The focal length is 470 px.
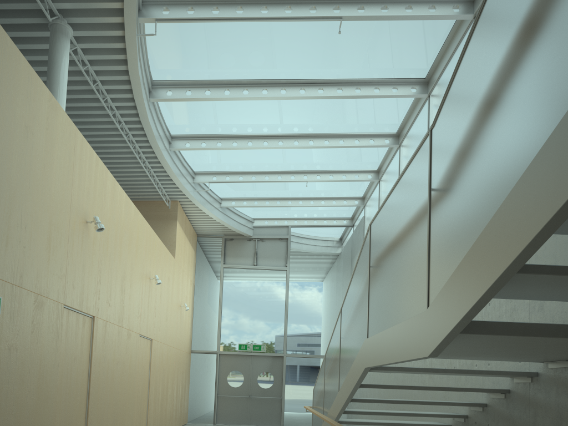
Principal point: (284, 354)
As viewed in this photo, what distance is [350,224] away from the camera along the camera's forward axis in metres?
14.4

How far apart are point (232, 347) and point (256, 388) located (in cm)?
142

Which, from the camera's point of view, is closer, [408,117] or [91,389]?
[91,389]

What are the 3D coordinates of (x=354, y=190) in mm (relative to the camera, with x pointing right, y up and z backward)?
(1827, 4225, -12175)

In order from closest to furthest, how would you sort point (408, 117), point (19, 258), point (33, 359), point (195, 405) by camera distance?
point (19, 258) → point (33, 359) → point (408, 117) → point (195, 405)

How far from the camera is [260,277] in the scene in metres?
14.2

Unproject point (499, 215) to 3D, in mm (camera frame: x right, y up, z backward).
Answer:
(778, 500, -1702)

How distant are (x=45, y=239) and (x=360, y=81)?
5544 mm

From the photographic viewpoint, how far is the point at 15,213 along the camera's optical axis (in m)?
4.22

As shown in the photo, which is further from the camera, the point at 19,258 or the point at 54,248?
the point at 54,248

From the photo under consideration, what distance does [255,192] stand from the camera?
479 inches

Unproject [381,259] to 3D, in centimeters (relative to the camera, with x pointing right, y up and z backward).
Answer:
(75, 72, -360)

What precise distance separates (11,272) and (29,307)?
435 millimetres

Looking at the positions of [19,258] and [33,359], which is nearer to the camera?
[19,258]

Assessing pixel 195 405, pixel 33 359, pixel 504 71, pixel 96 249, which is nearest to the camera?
pixel 504 71

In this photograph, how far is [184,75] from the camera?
7230mm

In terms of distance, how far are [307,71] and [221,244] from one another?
7431 mm

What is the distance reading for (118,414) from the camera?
7.40 meters

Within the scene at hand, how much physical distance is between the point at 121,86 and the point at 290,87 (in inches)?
102

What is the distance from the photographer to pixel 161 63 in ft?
22.8

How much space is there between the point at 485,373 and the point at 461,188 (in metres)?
2.43

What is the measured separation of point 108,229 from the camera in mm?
6605

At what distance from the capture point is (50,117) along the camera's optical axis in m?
4.80
